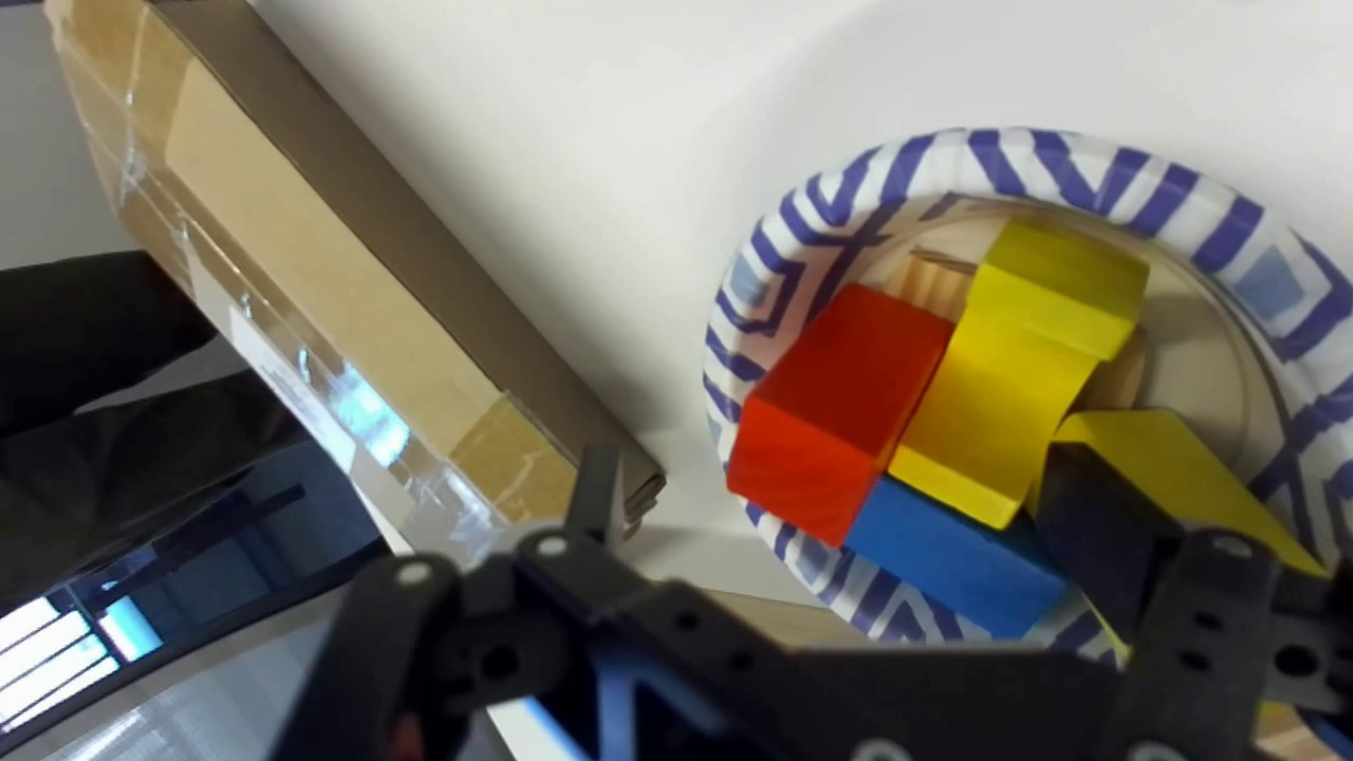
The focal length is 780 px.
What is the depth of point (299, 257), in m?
0.248
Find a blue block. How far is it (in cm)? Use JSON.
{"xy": [984, 569], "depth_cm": 18.7}
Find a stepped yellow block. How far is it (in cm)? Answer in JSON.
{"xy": [1059, 283], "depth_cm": 15.0}
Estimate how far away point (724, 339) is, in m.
0.201
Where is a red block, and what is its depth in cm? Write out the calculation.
Position in the image: (833, 400)
Endpoints: (770, 370), (897, 438)
Size in pixels = √((897 - 770)² + (438 - 370)²) = 144 px
Physical size ≈ 3.0 cm
Depth = focal length × physical size / size in pixels = 780 × 3.0 / 144 = 16.2 cm
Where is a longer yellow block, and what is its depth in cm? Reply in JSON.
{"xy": [1144, 440], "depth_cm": 17.1}
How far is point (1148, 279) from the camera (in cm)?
17.1
